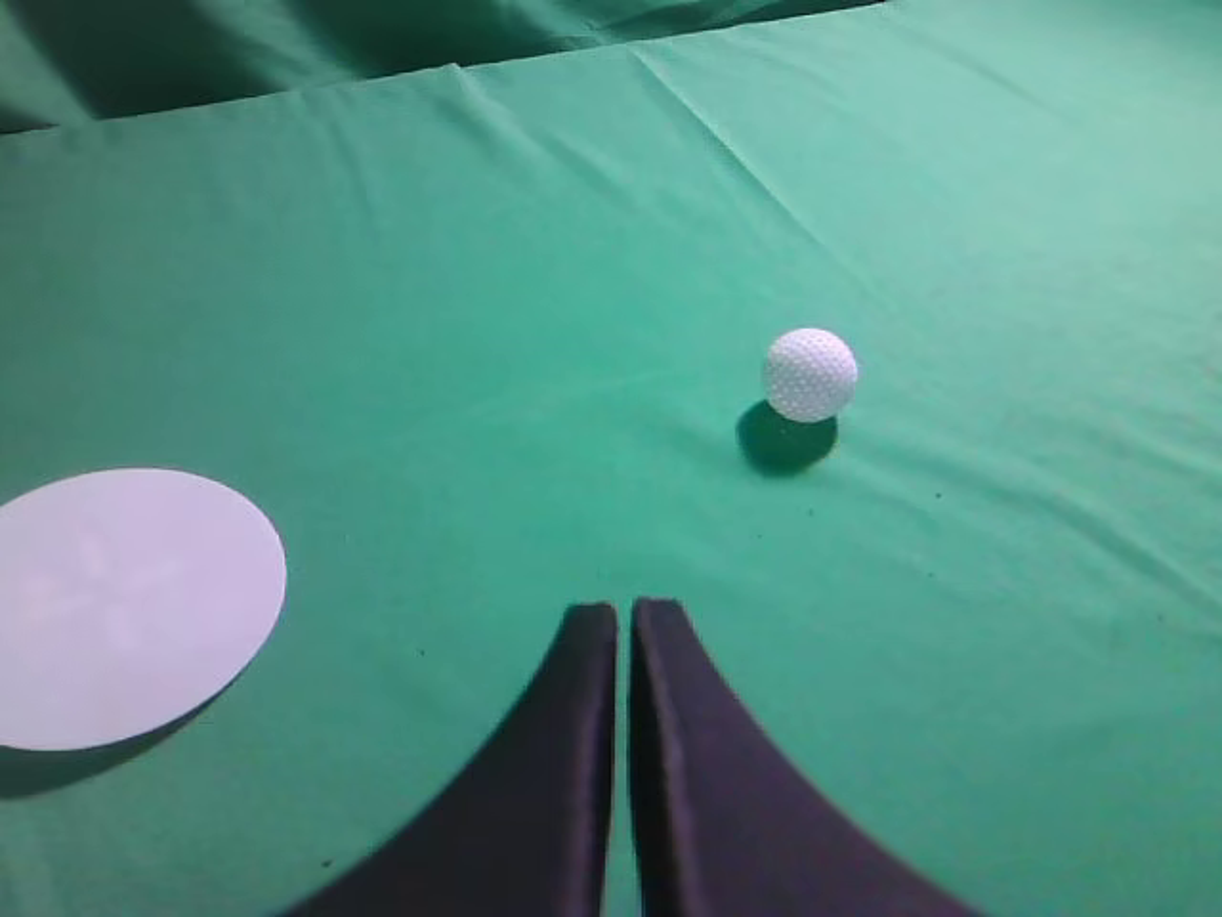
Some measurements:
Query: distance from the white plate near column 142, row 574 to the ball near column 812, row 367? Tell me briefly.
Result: Around 26.3cm, point to point.
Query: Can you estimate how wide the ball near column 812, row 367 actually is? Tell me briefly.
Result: 3.7cm or so.
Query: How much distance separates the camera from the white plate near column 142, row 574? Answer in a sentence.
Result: The depth is 34.0cm.
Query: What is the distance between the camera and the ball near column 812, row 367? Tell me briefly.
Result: Close to 37.8cm.
